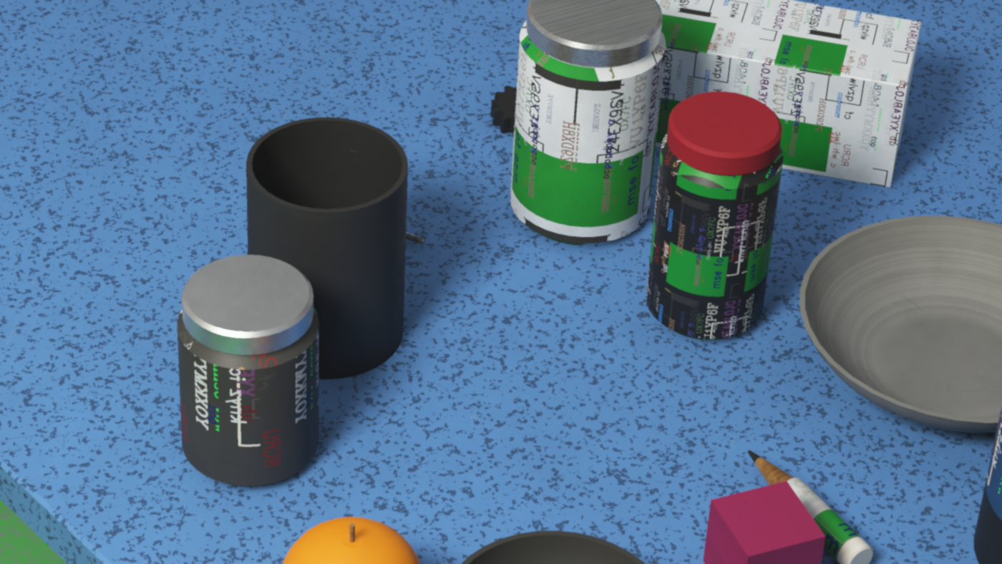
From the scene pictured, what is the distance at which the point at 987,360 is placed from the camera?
146.7 centimetres

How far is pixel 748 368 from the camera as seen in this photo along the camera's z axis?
1.459 metres

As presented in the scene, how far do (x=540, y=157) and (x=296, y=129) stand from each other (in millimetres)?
152

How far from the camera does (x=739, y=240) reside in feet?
4.682

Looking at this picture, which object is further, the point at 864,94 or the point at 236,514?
the point at 864,94

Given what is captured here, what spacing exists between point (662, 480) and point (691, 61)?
0.987 feet

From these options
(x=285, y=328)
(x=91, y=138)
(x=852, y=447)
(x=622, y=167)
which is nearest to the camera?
(x=285, y=328)

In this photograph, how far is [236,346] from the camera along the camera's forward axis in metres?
1.305

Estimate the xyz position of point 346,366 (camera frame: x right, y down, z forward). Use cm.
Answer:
(-8.3, 4.5, 143.2)

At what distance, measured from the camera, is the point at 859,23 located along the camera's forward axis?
5.246ft

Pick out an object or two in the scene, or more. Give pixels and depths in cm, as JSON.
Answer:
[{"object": "box", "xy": [799, 76], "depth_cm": 156.2}, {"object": "marker", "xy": [823, 515], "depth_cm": 134.6}]

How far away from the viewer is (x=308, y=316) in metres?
1.321

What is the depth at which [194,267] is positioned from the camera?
1506 mm

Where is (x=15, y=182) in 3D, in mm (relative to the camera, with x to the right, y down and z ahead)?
(-283, -58, 1560)

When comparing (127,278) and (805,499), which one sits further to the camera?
(127,278)

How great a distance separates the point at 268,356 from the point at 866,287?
0.369 meters

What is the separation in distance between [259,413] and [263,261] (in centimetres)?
7.7

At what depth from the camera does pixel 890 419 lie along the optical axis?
1.431 meters
